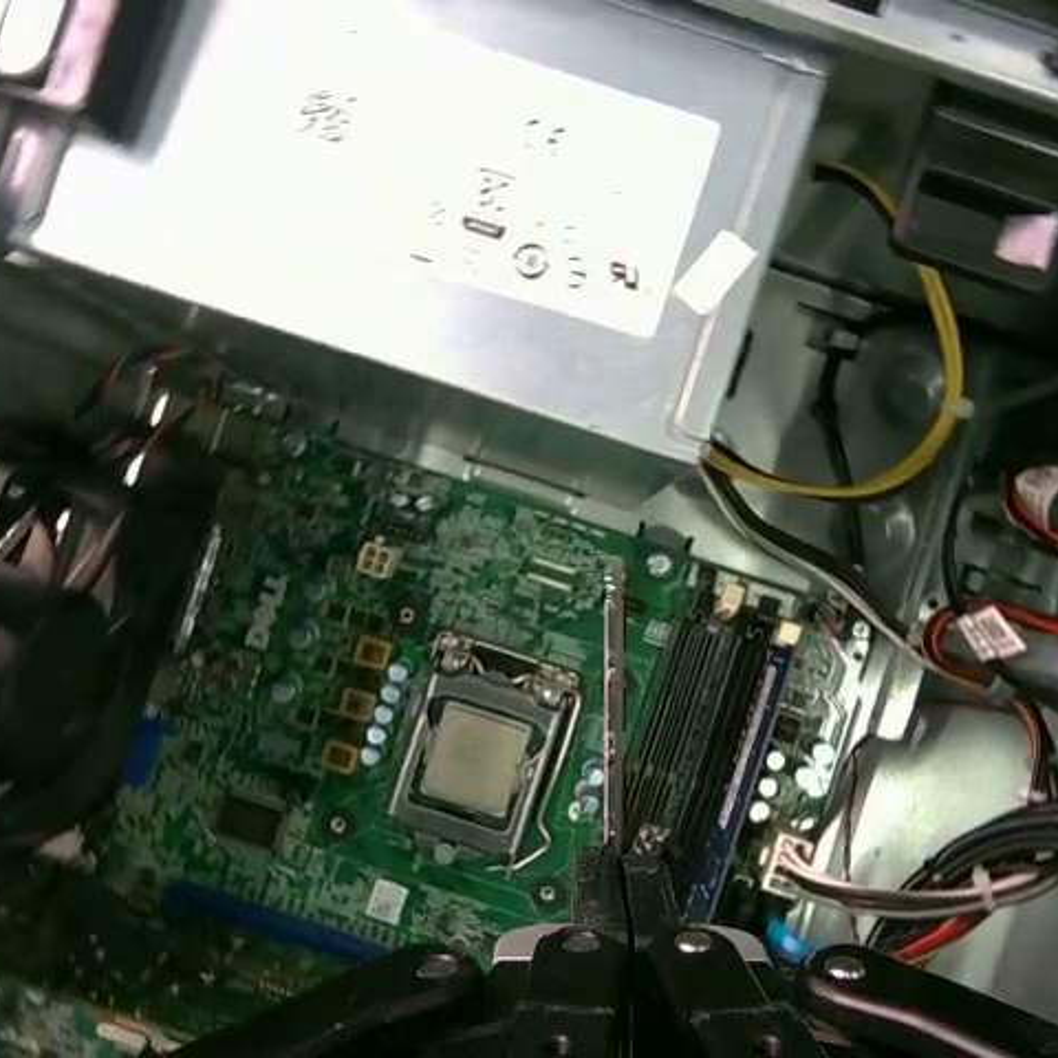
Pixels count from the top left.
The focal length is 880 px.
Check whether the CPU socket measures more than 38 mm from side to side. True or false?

True

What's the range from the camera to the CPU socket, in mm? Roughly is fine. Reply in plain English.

About 295 mm from the camera.

